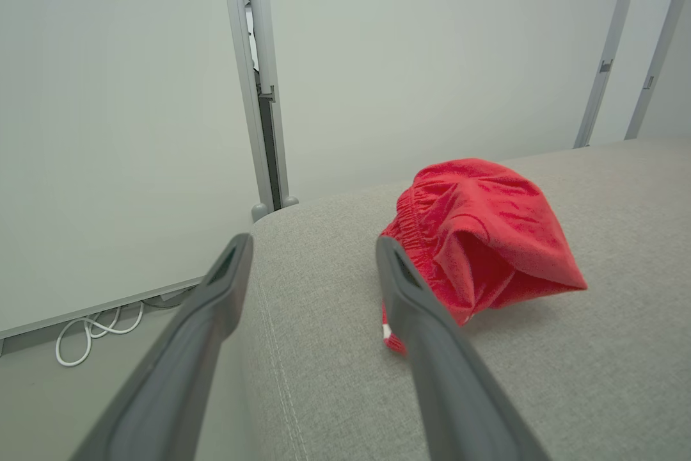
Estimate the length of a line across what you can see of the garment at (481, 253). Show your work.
Real size ~ 12.4 cm
Edges: (441, 163), (505, 305)
Size in the image = sqrt((505 - 441)**2 + (305 - 163)**2) = 156 px
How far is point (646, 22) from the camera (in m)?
0.826
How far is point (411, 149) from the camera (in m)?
0.837
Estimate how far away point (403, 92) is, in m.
0.748
